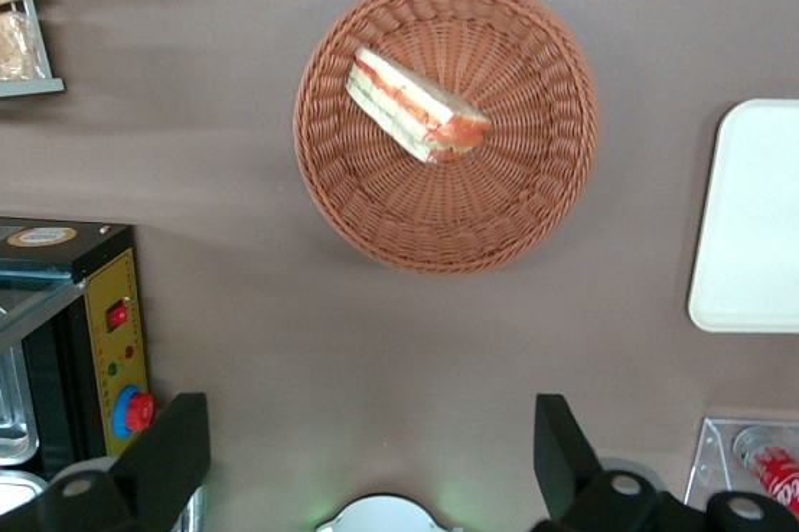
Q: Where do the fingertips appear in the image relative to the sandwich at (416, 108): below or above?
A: Below
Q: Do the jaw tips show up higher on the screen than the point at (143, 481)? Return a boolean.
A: True
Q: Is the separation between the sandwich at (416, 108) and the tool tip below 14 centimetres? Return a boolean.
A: False
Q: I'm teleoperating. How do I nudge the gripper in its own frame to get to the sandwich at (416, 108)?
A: 1.2 centimetres to the right, 9.6 centimetres up, 33.3 centimetres forward
